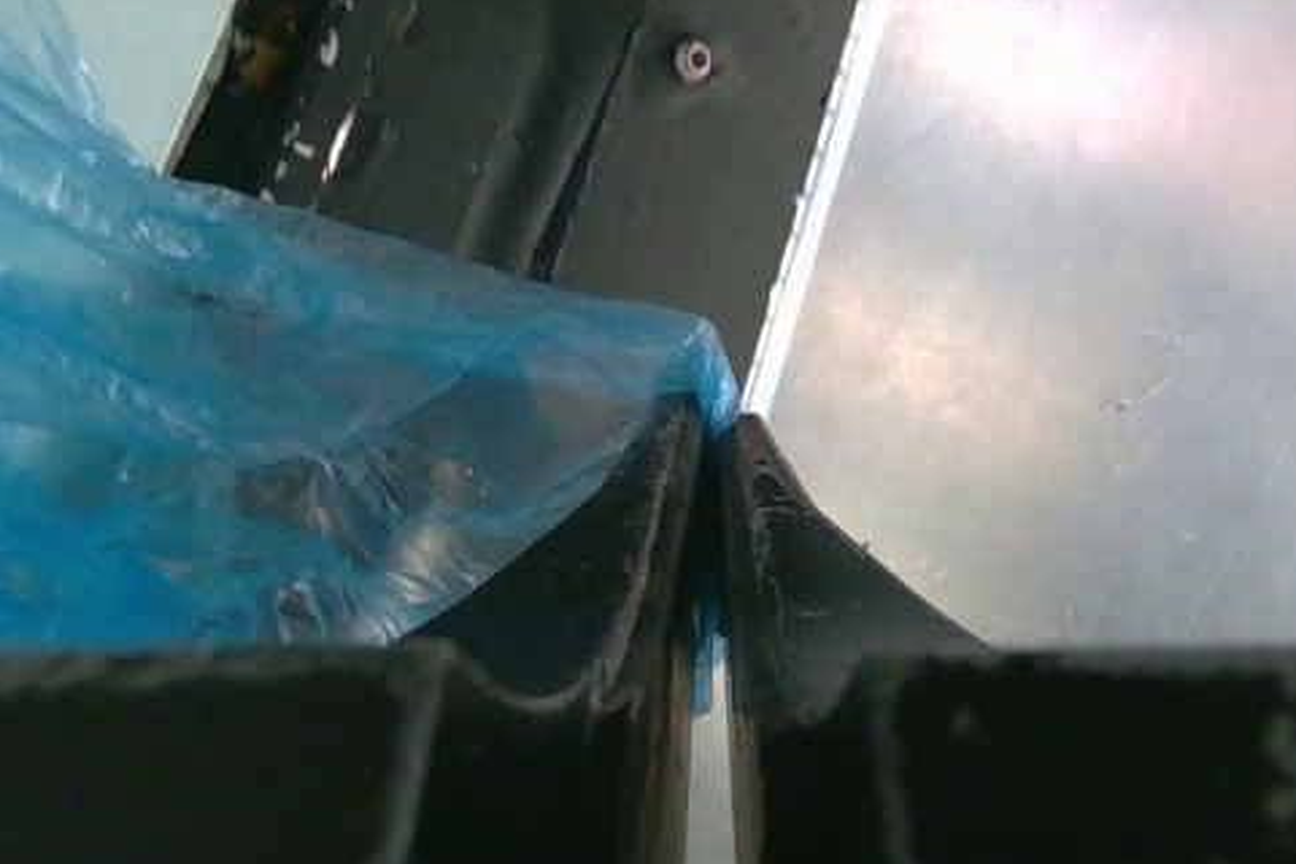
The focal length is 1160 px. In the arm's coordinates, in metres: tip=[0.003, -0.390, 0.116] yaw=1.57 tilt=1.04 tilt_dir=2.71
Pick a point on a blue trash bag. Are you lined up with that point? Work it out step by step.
Blue trash bag: pixel (14, 398)
Spot straight below the gripper: (408, 395)
Offset right in the image ≈ -0.069 m
Offset up in the image ≈ 0.002 m
Image right, in the arm's axes = (cos(yaw), sin(yaw)) = (cos(1.57), sin(1.57)) = (0.001, 1.000)
Image up, in the arm's axes = (-sin(yaw), cos(yaw)) = (-1.000, 0.001)
Move = offset right · image right + offset up · image up = -0.069 · (0.001, 1.000) + 0.002 · (-1.000, 0.001) = (-0.002, -0.069) m
Target = tip + move = (0.003, -0.390) + (-0.002, -0.069) = (0.001, -0.459) m
Length of the move = √((-0.002)² + (-0.069)²) = 0.069 m
Lined up (within 0.02 m)? 0.069 ≥ 0.02, so no
